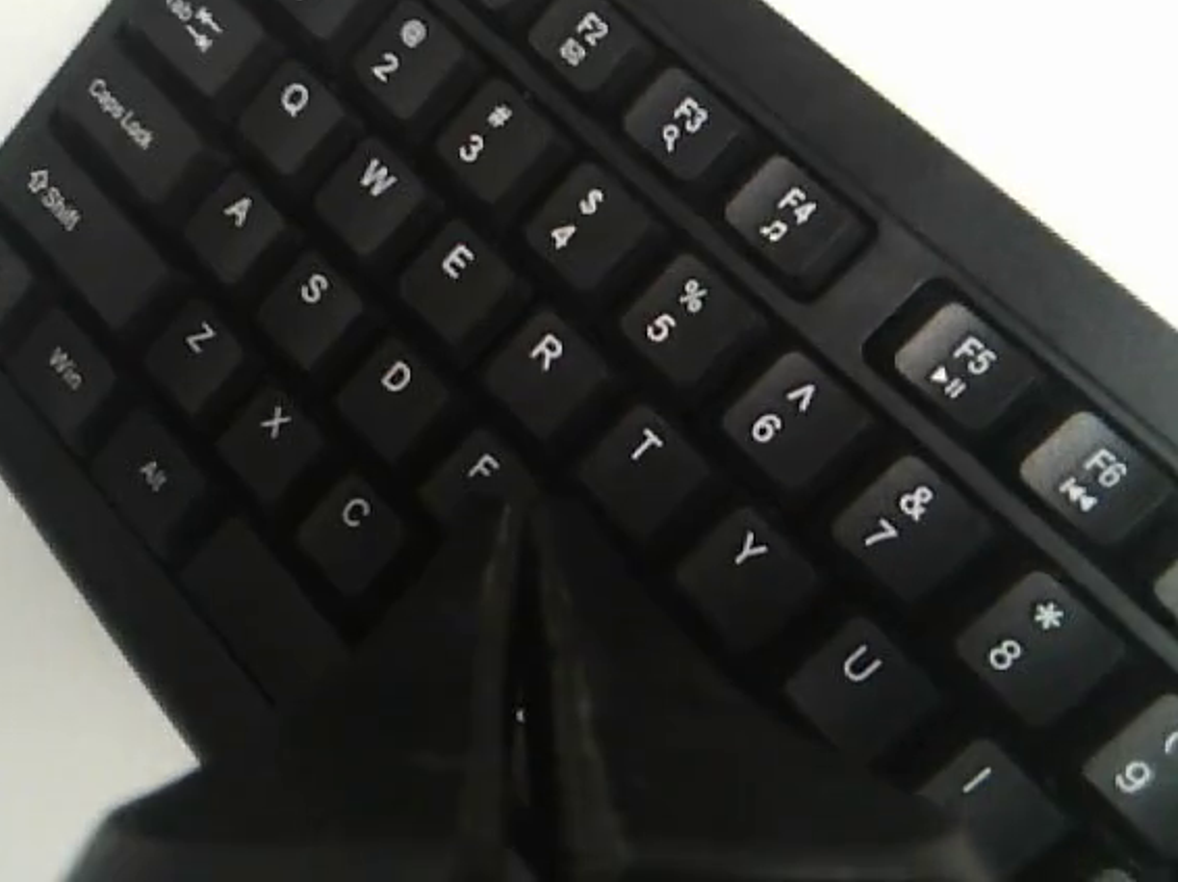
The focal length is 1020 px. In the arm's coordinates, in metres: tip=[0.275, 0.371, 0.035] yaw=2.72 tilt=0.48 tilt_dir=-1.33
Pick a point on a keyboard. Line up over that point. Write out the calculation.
Keyboard: at (421, 196)
Where the gripper would land: (572, 587)
Error right in the picture ≈ -0.025 m
Error up in the picture ≈ 0.056 m
Picture right, in the arm's axes = (cos(yaw), sin(yaw)) = (cos(2.72), sin(2.72)) = (-0.912, 0.409)
Picture up, in the arm's axes = (-sin(yaw), cos(yaw)) = (-0.409, -0.912)
Move = error right * picture right + error up * picture up = -0.025 * (-0.912, 0.409) + 0.056 * (-0.409, -0.912) = (0.000, -0.061) m
Goal = tip + move = (0.275, 0.371) + (0.000, -0.061) = (0.275, 0.310) m
Length of the move = sqrt(0.000^2 + (-0.061)^2) = 0.061 m
Lined up already (within 0.02 m)? 0.061 >= 0.02, so no
